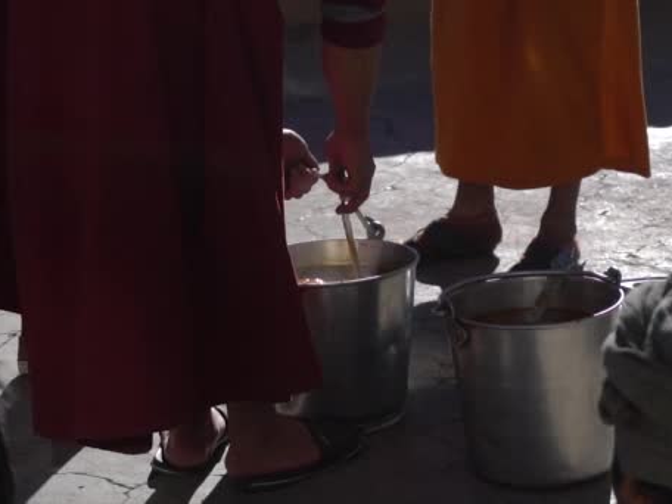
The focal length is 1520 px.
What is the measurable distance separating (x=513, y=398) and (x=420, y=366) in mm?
773

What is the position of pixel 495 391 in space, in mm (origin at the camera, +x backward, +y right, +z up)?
(-2524, 267, -232)

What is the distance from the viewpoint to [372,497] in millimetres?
2702

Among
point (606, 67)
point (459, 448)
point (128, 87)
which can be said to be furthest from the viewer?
point (606, 67)

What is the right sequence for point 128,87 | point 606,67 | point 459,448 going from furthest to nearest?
point 606,67 → point 459,448 → point 128,87

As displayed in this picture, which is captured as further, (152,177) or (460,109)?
(460,109)

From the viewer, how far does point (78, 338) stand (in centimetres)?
246

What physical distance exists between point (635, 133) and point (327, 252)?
3.01 feet

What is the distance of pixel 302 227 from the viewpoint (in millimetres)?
4257

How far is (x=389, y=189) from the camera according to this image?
4607mm

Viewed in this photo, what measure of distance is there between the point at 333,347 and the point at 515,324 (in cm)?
43

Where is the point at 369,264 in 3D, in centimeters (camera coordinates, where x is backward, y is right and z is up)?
(-299, 7, -2)

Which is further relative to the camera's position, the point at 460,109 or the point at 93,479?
the point at 460,109

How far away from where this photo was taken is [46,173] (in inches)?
95.7

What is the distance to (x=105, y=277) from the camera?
245 cm

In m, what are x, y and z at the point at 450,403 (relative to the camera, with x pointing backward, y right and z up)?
(-3.09, 0.23, -0.31)

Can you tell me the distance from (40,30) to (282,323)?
62 cm

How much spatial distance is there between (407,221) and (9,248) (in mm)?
1702

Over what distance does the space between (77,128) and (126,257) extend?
8.6 inches

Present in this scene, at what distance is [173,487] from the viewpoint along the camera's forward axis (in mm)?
2798

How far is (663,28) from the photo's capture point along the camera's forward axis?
269 inches

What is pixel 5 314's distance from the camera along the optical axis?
12.2ft
